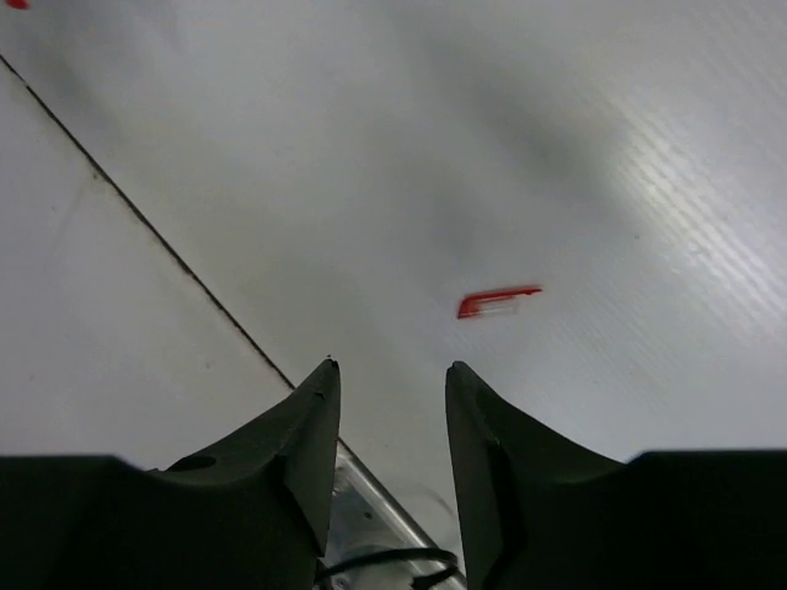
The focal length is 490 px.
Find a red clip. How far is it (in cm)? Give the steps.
Pixel: (474, 304)
Endpoints: (459, 309), (541, 288)
Span in pixels = sqrt((541 - 459)^2 + (309 - 288)^2) = 85 px
Real span: about 4.9 cm
Distance from the camera = focal length * real span / span in pixels = 490 * 4.9 / 85 = 28.2 cm
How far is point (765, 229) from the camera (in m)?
0.227
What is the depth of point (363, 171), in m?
0.288
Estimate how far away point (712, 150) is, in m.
0.226
